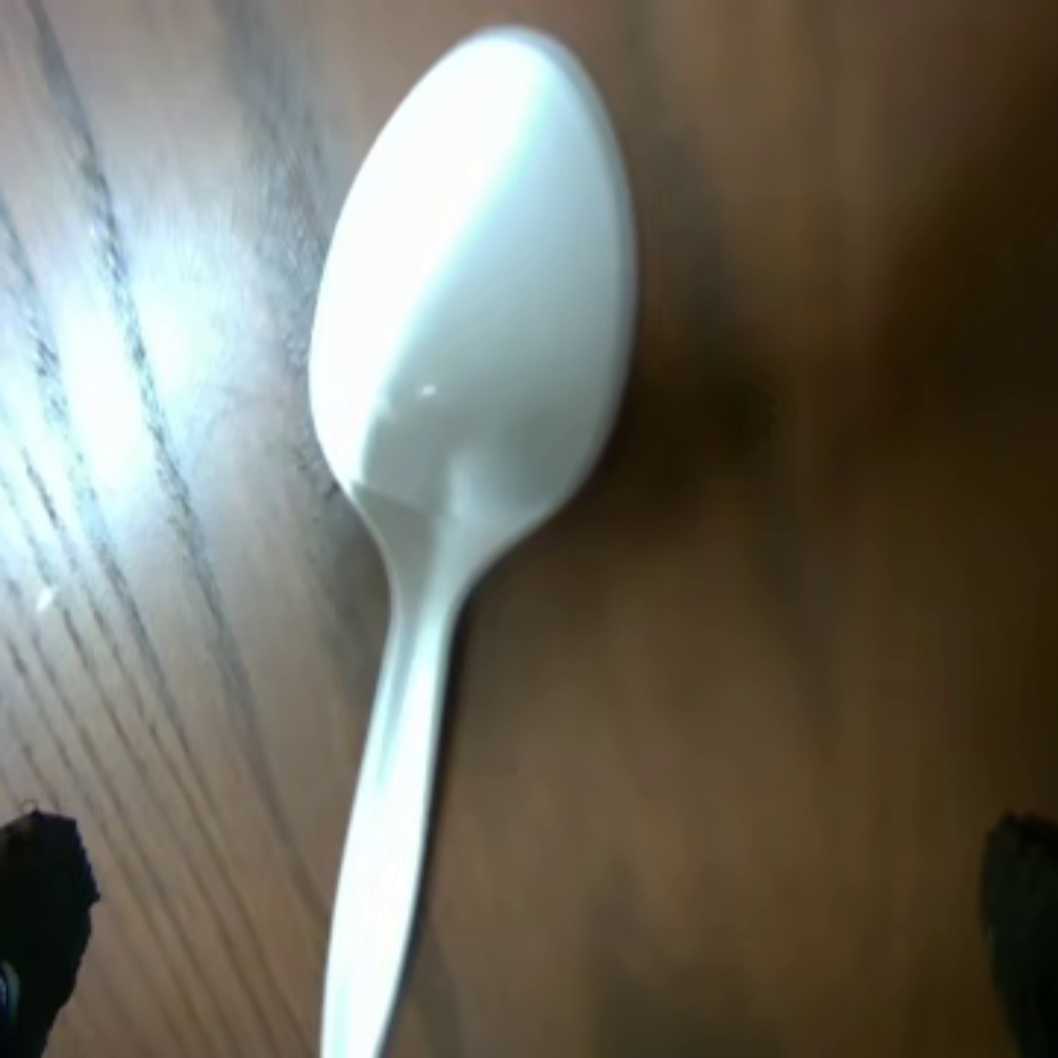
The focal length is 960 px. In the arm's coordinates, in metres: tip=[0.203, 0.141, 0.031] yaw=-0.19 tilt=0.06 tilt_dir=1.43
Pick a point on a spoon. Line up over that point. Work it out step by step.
Spoon: pixel (474, 312)
Going straight down, the gripper lands at: (519, 648)
Error right in the image ≈ -0.006 m
Error up in the image ≈ 0.048 m
Image right, in the arm's axes = (cos(yaw), sin(yaw)) = (cos(-0.19), sin(-0.19)) = (0.982, -0.189)
Image up, in the arm's axes = (-sin(yaw), cos(yaw)) = (0.189, 0.982)
Move = error right × image right + error up × image up = -0.006 × (0.982, -0.189) + 0.048 × (0.189, 0.982) = (0.003, 0.048) m
Goal = tip + move = (0.203, 0.141) + (0.003, 0.048) = (0.206, 0.189) m
Distance to move = √(0.003² + 0.048²) = 0.048 m
Already lined up (within 0.02 m)? 0.048 ≥ 0.02, so no
